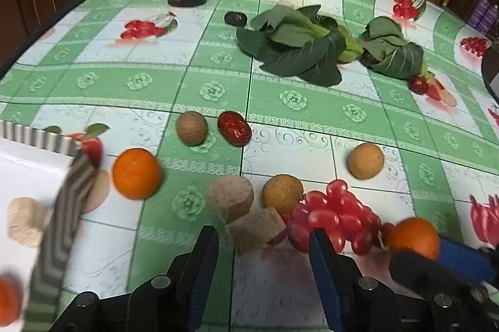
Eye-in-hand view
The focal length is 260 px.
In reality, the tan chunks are 3 centimeters wide.
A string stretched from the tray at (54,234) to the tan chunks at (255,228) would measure 11 centimeters.
